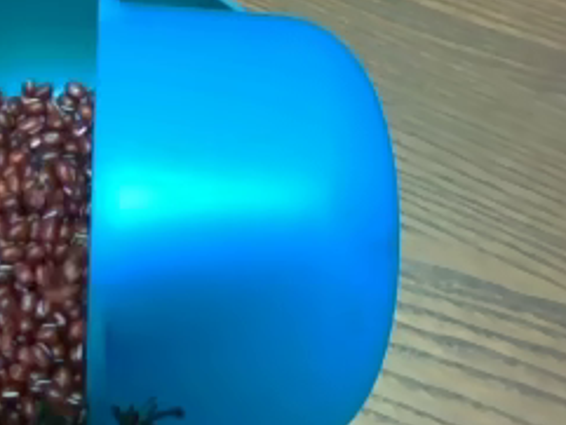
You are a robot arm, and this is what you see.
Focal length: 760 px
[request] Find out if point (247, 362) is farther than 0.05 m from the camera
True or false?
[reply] true
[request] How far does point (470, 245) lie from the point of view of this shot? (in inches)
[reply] 12.7 in
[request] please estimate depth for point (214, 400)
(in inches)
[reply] 4.4 in
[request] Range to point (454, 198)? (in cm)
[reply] 32.5 cm
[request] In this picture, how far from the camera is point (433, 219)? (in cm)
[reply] 32.1 cm
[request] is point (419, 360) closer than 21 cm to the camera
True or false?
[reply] false
